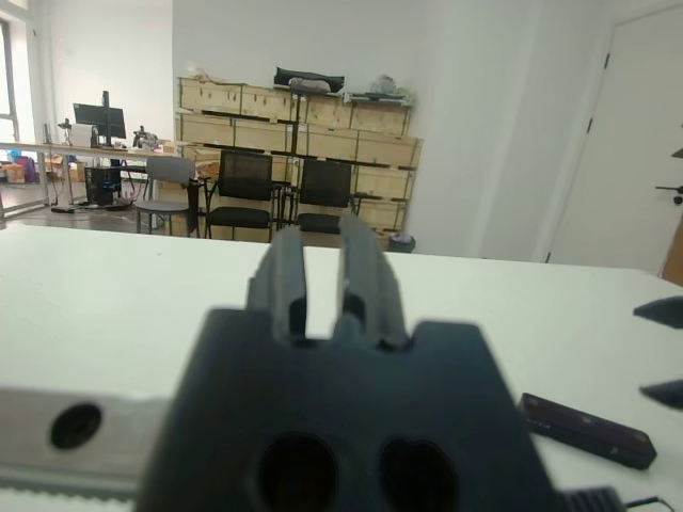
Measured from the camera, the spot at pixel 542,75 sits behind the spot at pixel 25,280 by 183 centimeters.
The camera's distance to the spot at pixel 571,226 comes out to 229 centimeters.
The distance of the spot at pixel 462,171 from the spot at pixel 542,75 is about 82 centimeters.
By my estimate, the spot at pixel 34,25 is 303 centimeters from the camera.
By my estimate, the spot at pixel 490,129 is 246 centimeters from the camera.
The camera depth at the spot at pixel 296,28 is 270 centimeters.
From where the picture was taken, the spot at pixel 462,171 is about 261 centimeters away.
